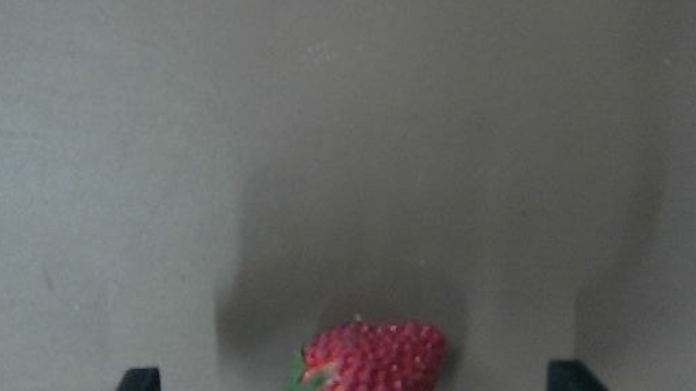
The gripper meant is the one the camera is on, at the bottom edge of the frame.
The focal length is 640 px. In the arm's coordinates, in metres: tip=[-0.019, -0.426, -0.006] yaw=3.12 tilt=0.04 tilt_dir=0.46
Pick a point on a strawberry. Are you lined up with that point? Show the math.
Strawberry: at (359, 388)
Going straight down, the gripper lands at: (350, 379)
Offset right in the image ~ 0.001 m
Offset up in the image ~ 0.010 m
Image right, in the arm's axes = (cos(yaw), sin(yaw)) = (cos(3.12), sin(3.12)) = (-1.000, 0.022)
Image up, in the arm's axes = (-sin(yaw), cos(yaw)) = (-0.022, -1.000)
Move = offset right * image right + offset up * image up = 0.001 * (-1.000, 0.022) + 0.010 * (-0.022, -1.000) = (-0.001, -0.010) m
Target = tip + move = (-0.019, -0.426) + (-0.001, -0.010) = (-0.020, -0.436) m
Length of the move = sqrt((-0.001)**2 + (-0.010)**2) = 0.010 m
Lined up (within 0.02 m)? 0.010 < 0.02, so yes
